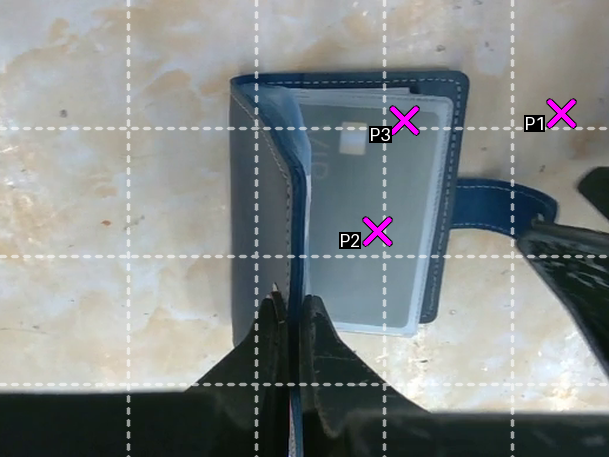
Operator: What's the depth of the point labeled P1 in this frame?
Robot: About 8 inches from the camera.
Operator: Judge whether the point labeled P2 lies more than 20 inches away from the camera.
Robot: No
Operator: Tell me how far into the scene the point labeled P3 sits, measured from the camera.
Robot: 7 inches from the camera.
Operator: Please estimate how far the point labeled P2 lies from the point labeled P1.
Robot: roughly 3 inches
